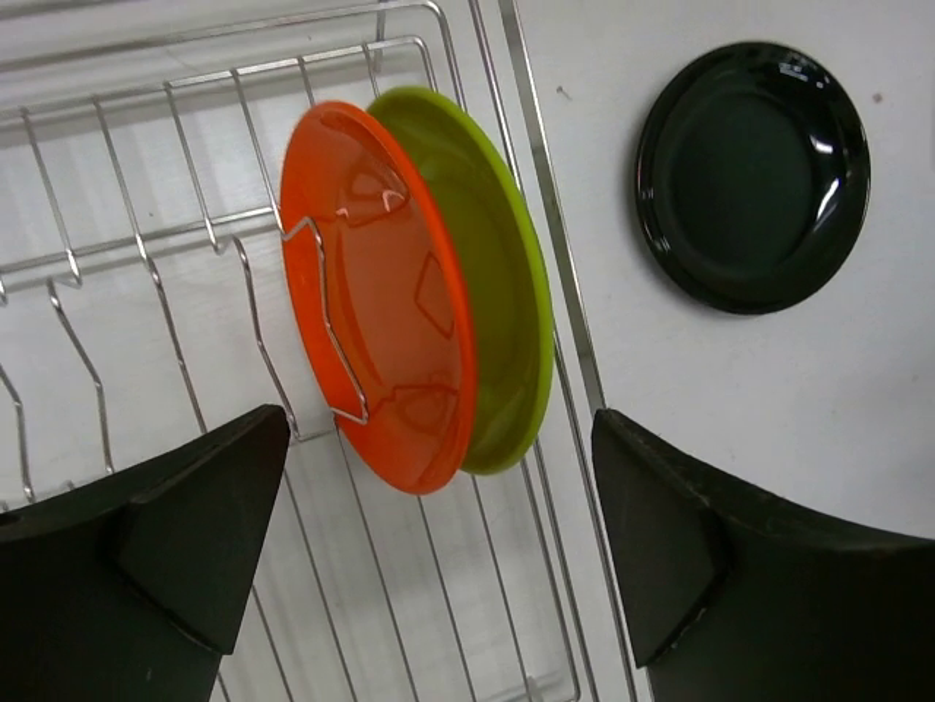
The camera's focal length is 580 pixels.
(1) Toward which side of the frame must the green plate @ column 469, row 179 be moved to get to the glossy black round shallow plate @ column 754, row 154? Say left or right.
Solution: right
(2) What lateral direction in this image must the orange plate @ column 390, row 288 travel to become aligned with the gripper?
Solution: right
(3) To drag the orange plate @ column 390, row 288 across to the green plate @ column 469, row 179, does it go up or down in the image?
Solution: up
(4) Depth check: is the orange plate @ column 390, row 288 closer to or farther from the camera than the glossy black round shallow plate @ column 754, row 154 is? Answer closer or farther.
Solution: closer
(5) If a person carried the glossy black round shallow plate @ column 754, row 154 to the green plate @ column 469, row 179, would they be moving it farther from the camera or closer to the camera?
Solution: closer
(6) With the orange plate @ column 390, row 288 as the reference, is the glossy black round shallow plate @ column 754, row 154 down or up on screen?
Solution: up
